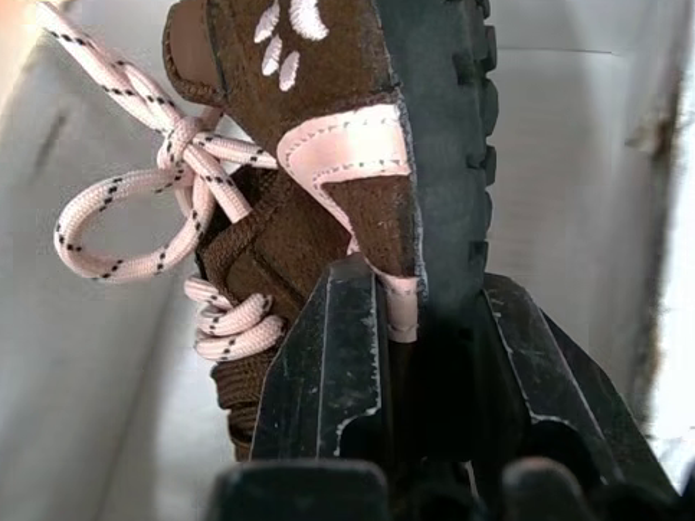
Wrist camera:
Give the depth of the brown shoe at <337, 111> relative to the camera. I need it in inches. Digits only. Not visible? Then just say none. 3.3
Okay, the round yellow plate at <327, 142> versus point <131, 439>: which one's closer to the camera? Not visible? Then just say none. none
